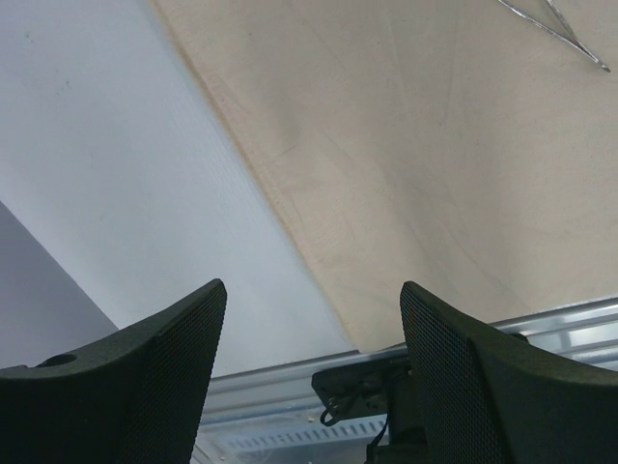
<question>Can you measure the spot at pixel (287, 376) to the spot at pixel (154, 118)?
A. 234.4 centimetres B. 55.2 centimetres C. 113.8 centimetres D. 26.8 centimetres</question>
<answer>D</answer>
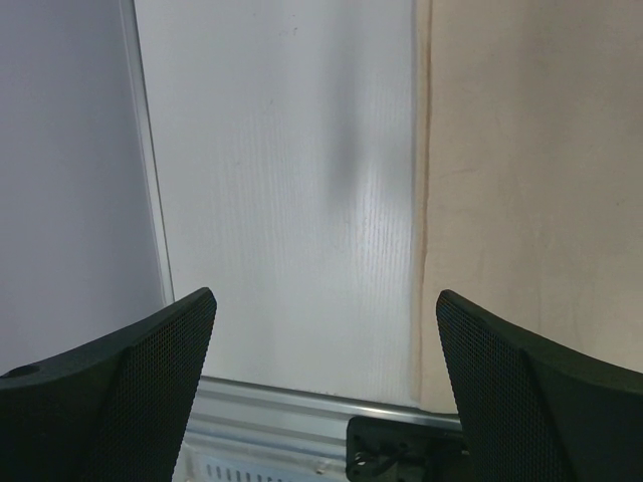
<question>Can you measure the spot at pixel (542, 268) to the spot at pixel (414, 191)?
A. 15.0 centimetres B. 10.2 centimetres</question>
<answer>B</answer>
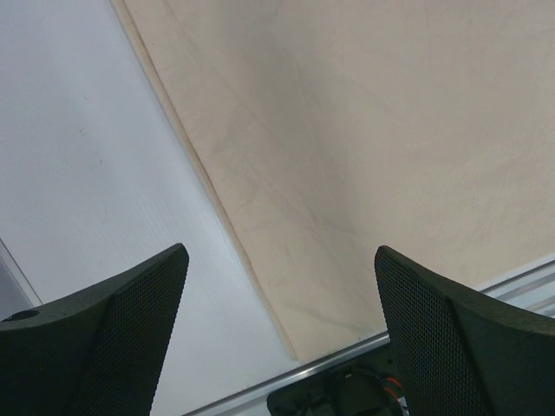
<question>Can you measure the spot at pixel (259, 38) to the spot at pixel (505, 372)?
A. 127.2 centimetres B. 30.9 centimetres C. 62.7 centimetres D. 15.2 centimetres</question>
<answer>B</answer>
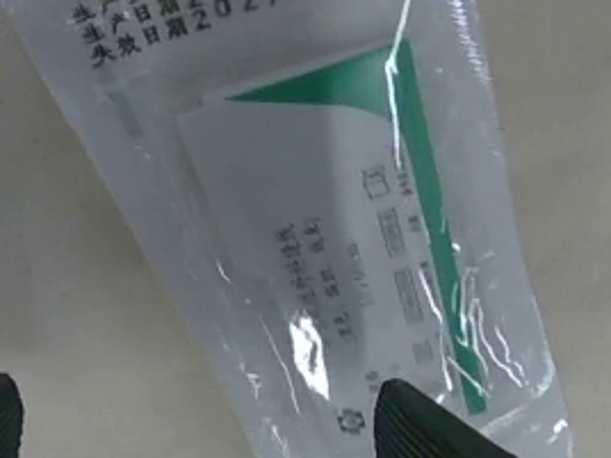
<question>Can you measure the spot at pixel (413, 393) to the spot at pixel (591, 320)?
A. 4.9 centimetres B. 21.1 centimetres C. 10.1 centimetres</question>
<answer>A</answer>
